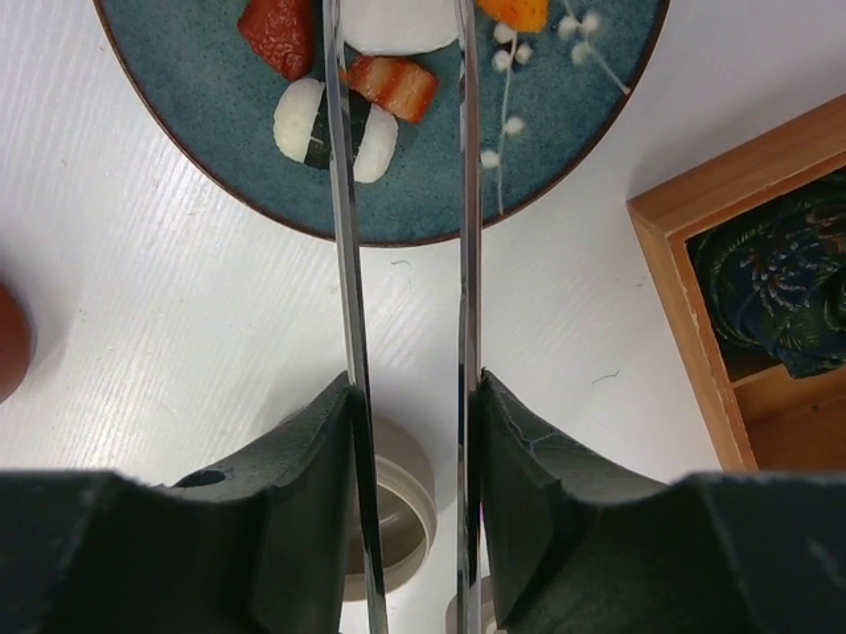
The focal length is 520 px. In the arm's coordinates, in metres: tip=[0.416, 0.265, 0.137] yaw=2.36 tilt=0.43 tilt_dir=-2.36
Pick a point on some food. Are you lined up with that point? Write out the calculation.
Food: at (278, 27)
Spot straight below the gripper: (417, 243)
Offset right in the picture: about -0.051 m
Offset up in the picture: about 0.094 m
Picture right, in the arm's axes = (cos(yaw), sin(yaw)) = (cos(2.36), sin(2.36)) = (-0.710, 0.704)
Picture up, in the arm's axes = (-sin(yaw), cos(yaw)) = (-0.704, -0.710)
Move = offset right * picture right + offset up * picture up = -0.051 * (-0.710, 0.704) + 0.094 * (-0.704, -0.710) = (-0.030, -0.103) m
Goal = tip + move = (0.416, 0.265) + (-0.030, -0.103) = (0.386, 0.162) m
Distance to move = sqrt((-0.030)^2 + (-0.103)^2) = 0.107 m
Lined up (within 0.02 m)? 0.107 >= 0.02, so no
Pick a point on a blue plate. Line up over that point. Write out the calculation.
Blue plate: at (201, 79)
Spot straight below the gripper: (417, 243)
Offset right in the picture: about -0.088 m
Offset up in the picture: about 0.076 m
Picture right, in the arm's axes = (cos(yaw), sin(yaw)) = (cos(2.36), sin(2.36)) = (-0.710, 0.704)
Picture up, in the arm's axes = (-sin(yaw), cos(yaw)) = (-0.704, -0.710)
Move = offset right * picture right + offset up * picture up = -0.088 * (-0.710, 0.704) + 0.076 * (-0.704, -0.710) = (0.009, -0.116) m
Goal = tip + move = (0.416, 0.265) + (0.009, -0.116) = (0.425, 0.149) m
Distance to move = sqrt(0.009^2 + (-0.116)^2) = 0.116 m
Lined up before moving (within 0.02 m)? 0.116 >= 0.02, so no
